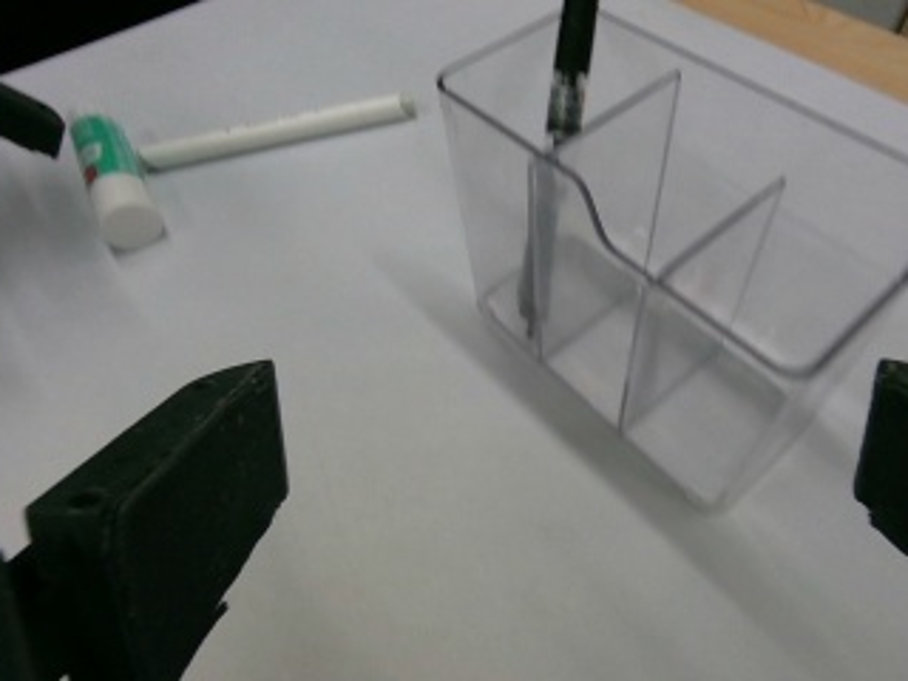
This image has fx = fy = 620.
Operator: Is the organizer's width under 0.099 metres? Reply YES or NO.
Robot: NO
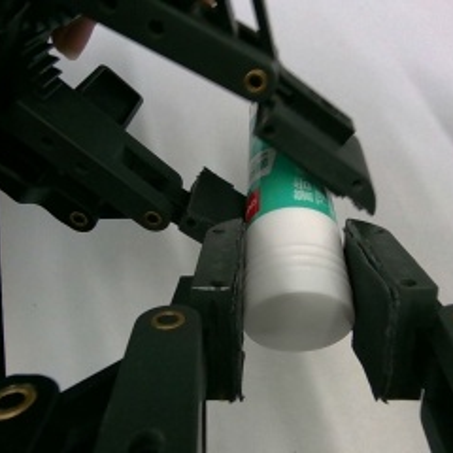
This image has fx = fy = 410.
Operator: Is the glue stick at (299,301)'s width under 0.036 metres? Reply YES or NO.
Robot: YES
